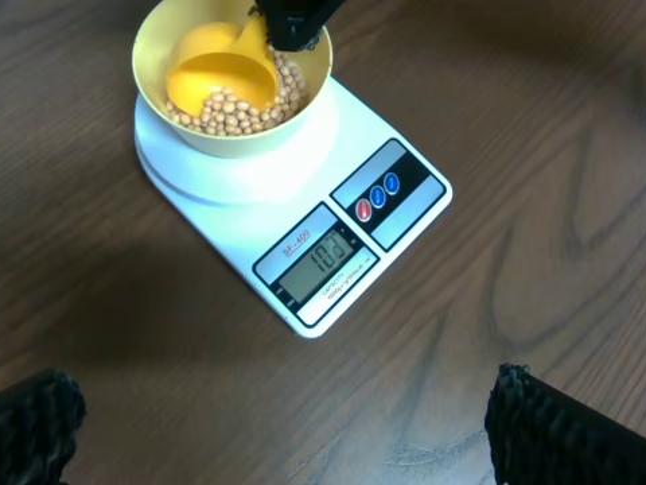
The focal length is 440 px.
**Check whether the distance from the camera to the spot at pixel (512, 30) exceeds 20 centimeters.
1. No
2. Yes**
2. Yes

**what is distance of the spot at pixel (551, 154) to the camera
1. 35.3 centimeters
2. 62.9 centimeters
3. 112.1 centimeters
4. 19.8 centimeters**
1. 35.3 centimeters

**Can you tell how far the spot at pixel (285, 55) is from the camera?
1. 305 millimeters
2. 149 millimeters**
1. 305 millimeters

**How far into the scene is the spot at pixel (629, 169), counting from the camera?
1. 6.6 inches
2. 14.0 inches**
2. 14.0 inches

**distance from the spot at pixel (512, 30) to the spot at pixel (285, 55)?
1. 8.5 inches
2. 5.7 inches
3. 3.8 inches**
1. 8.5 inches

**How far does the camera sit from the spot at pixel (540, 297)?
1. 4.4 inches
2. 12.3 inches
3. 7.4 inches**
2. 12.3 inches

